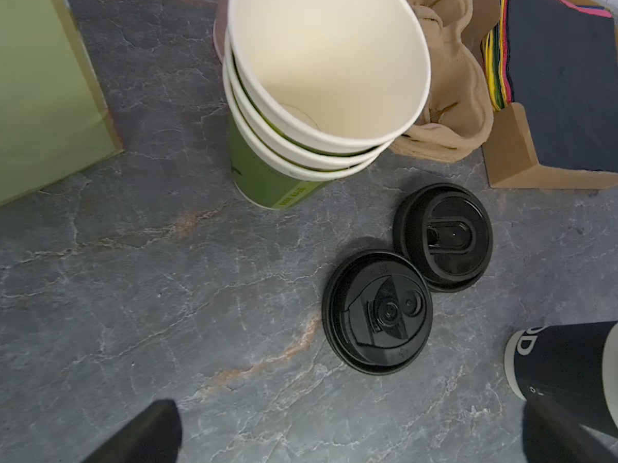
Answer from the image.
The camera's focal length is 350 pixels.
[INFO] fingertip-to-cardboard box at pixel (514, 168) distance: 310 millimetres.
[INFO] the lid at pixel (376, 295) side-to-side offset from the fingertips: Right 27 millimetres.
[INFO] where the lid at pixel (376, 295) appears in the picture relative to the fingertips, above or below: Above.
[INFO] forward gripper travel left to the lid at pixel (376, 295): 146 millimetres.
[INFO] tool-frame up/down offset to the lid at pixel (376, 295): Down 72 millimetres.
